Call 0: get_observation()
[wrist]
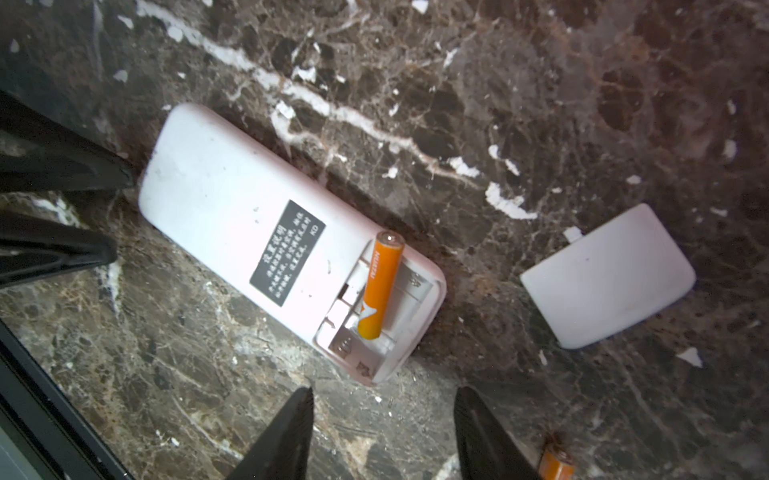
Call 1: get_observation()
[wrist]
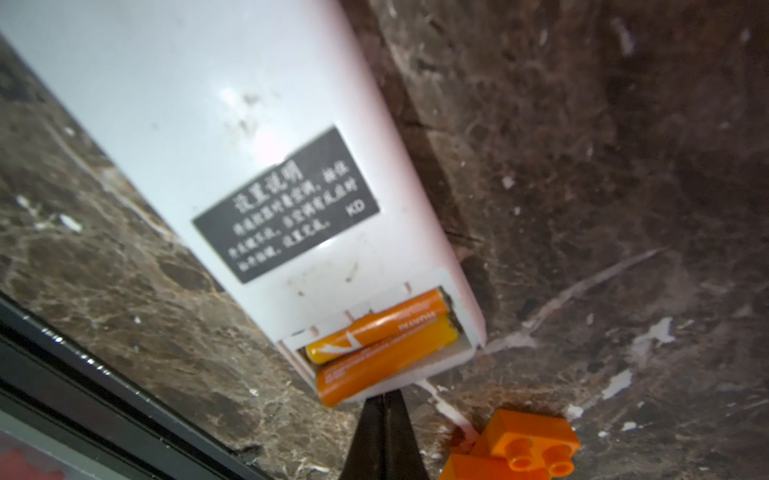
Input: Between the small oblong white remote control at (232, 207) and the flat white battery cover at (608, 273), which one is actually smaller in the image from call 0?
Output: flat white battery cover
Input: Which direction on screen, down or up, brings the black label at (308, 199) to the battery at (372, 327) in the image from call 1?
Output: down
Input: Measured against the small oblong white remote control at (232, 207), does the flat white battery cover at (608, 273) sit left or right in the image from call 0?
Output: right
